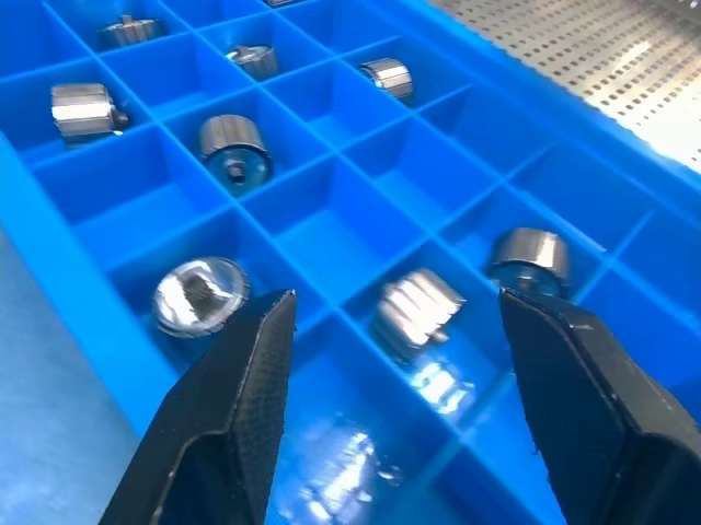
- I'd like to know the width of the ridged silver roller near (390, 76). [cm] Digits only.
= 2.8
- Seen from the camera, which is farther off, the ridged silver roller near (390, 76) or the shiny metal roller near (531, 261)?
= ridged silver roller
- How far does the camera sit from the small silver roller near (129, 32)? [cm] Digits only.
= 23.3
